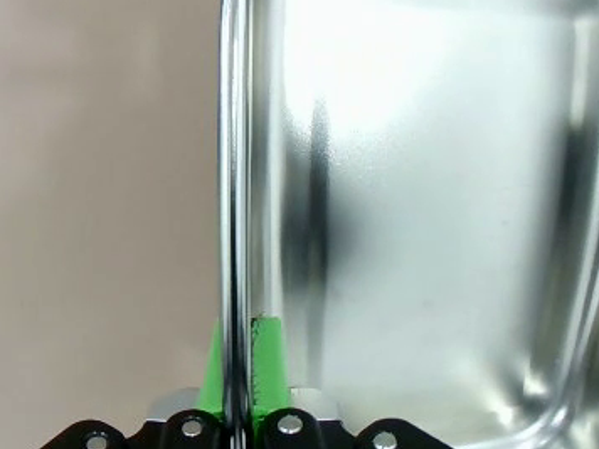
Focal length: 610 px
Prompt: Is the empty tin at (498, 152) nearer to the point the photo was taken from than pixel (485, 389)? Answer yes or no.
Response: Yes

